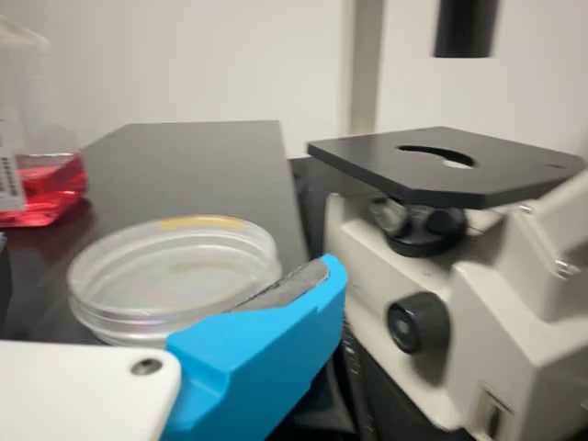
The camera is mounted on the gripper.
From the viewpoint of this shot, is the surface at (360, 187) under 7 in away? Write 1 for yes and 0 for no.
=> 0
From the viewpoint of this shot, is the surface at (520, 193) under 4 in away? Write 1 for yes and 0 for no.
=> 0
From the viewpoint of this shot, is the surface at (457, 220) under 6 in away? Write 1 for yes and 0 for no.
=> 0
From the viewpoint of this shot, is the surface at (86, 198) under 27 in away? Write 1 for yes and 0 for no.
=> 1
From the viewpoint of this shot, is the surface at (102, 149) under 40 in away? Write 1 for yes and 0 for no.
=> 1
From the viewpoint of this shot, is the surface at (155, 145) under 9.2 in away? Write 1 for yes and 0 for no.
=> 0
